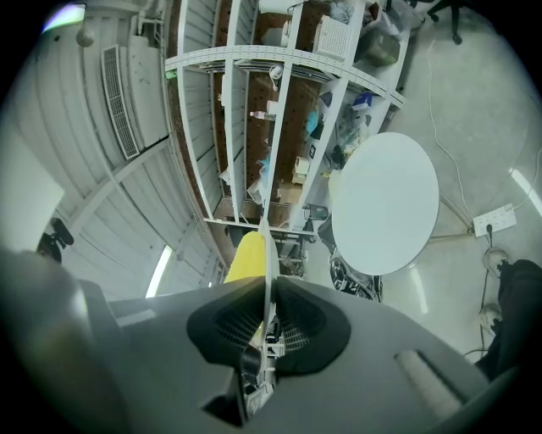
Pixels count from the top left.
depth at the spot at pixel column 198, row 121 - 1019 mm
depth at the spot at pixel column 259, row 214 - 2594 mm
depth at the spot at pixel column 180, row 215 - 2380 mm
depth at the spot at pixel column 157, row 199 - 1680 mm
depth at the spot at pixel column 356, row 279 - 935 mm
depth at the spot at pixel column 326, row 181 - 1639 mm
